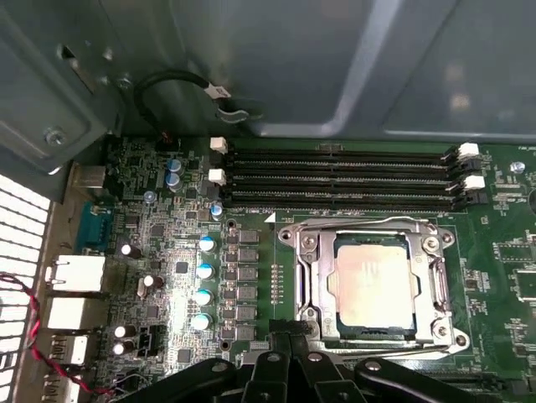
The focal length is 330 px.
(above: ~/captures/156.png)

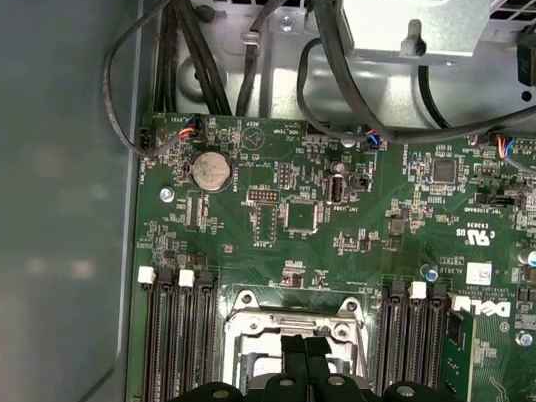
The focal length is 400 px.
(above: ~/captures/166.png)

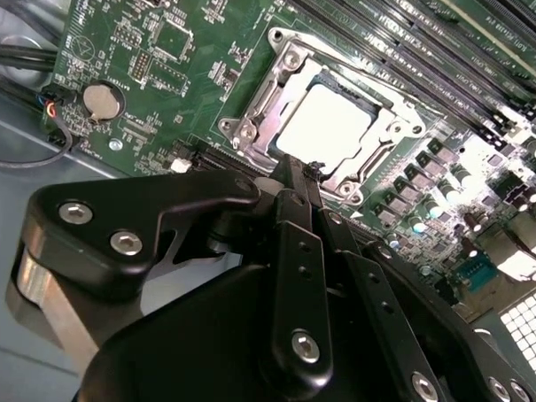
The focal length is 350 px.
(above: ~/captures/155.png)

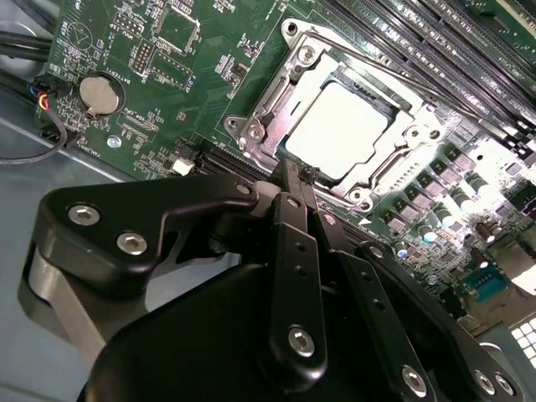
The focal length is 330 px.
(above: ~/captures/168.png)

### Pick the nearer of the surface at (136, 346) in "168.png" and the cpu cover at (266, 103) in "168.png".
surface at (136, 346) in "168.png"

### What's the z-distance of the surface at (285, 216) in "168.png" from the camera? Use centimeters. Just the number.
10.8

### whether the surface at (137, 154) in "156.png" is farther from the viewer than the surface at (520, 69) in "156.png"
yes

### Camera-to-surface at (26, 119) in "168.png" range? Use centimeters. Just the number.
18.7

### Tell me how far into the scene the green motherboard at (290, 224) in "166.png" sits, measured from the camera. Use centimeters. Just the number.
21.1

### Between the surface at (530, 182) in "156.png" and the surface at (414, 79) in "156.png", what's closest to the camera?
surface at (414, 79) in "156.png"

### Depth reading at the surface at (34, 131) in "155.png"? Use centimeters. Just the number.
20.7

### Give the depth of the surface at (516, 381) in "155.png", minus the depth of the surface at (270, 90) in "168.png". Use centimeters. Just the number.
-8.2

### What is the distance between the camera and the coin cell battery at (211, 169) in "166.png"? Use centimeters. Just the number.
20.6

